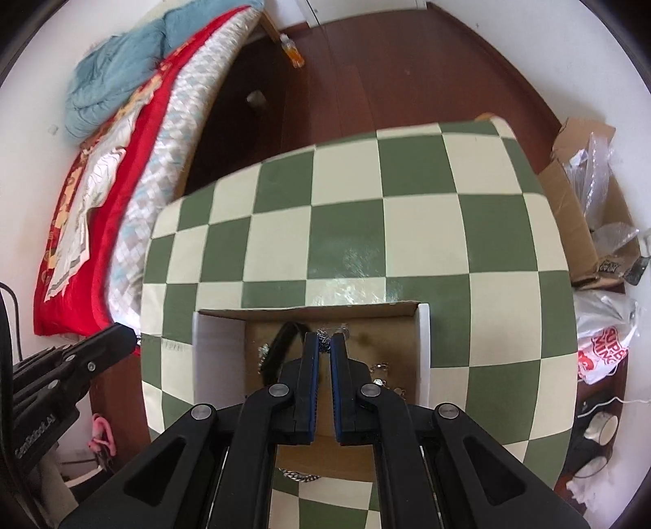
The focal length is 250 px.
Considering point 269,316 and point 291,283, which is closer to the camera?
point 269,316

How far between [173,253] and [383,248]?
28.9cm

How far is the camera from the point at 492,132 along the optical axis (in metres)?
0.20

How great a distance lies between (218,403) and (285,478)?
0.11m

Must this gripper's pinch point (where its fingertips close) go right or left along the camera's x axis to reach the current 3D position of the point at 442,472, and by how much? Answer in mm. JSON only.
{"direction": "right", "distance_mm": 31}

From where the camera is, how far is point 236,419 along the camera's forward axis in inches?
2.66

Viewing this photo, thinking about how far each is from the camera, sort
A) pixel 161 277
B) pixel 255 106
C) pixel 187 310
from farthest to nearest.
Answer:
pixel 255 106 → pixel 161 277 → pixel 187 310

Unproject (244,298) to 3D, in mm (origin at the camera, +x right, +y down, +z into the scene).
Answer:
(-84, 23, 255)

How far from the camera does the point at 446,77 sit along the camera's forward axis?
70.8 cm

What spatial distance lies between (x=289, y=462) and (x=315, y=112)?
1.08 meters

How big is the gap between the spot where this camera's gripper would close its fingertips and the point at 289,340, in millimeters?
100

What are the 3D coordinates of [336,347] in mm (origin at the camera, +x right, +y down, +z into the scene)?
(6, 32, 109)

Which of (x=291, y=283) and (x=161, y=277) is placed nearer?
(x=291, y=283)

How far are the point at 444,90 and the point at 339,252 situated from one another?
3.171 ft

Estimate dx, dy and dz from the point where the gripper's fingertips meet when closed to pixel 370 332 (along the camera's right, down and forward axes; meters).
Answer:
(0.038, 0.010, 0.075)

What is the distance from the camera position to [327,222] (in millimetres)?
242

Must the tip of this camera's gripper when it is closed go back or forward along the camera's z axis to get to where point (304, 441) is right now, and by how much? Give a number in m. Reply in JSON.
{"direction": "back", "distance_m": 0.065}

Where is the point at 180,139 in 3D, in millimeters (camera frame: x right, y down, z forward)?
(-335, -320, 453)

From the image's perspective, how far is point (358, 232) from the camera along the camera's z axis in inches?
9.03

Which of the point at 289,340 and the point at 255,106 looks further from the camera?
the point at 255,106

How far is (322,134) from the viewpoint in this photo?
2.698 ft

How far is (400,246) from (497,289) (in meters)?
0.10

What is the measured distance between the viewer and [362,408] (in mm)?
76

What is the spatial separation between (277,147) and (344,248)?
832 mm

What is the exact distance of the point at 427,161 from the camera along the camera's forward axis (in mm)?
220

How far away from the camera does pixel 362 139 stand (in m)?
0.25

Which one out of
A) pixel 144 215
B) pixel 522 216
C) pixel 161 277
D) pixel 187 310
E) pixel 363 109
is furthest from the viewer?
pixel 363 109
